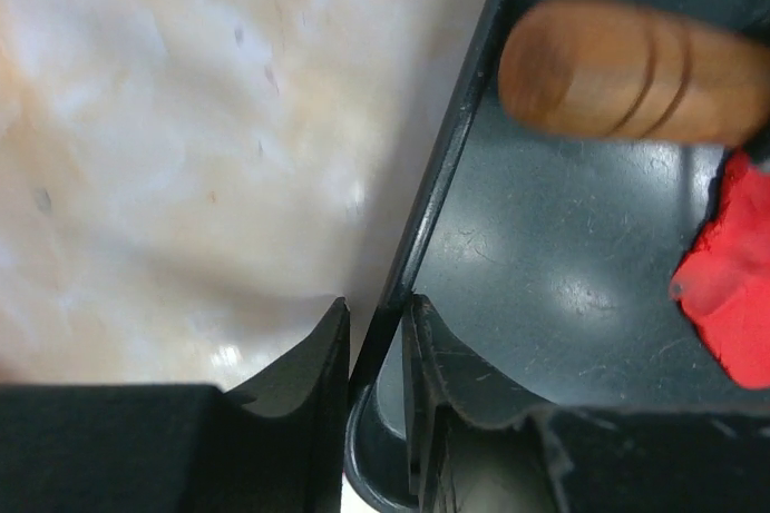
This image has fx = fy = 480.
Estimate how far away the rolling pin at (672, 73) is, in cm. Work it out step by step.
Physical size ~ 2.8 cm
Edges: (663, 139), (681, 16)
Size in the image = sqrt((681 - 663)**2 + (139 - 16)**2) = 124 px
Depth = focal length * physical size / size in the image = 480 * 2.8 / 124 = 10.8 cm
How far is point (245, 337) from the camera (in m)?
0.15
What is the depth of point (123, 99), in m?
0.12
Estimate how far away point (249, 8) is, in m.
0.12
